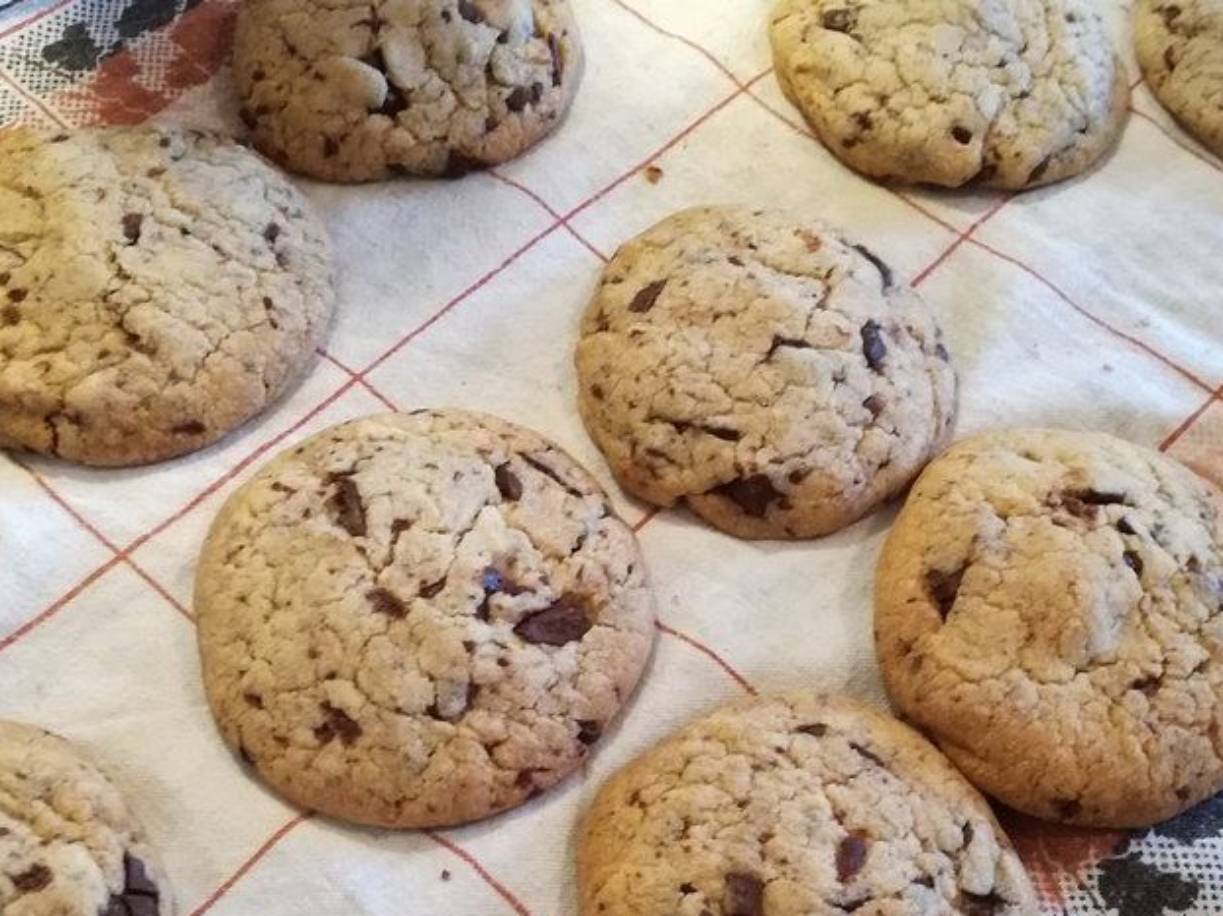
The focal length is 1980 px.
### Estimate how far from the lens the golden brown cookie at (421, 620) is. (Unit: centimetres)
Estimated at 33.8 centimetres.

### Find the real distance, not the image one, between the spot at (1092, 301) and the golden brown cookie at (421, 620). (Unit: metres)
Approximately 0.164 metres.

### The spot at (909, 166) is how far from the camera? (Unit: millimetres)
The spot at (909, 166) sits about 414 millimetres away.

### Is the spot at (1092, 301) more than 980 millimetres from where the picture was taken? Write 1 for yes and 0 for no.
0

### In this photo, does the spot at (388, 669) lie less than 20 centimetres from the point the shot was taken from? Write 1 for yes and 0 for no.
0

